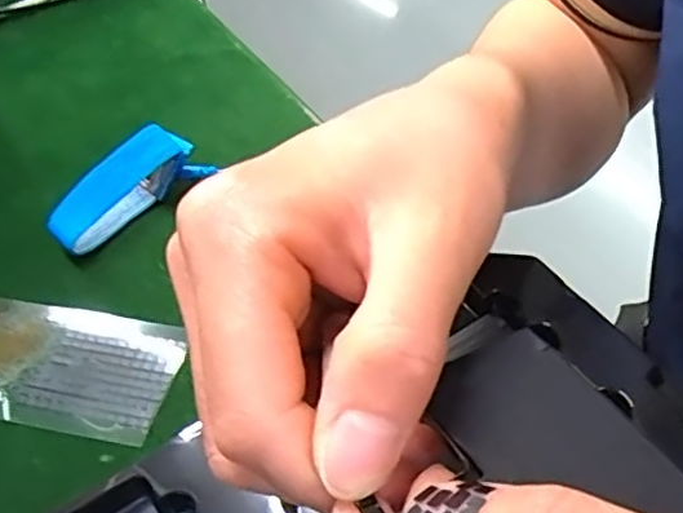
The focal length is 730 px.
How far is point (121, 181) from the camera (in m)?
0.352
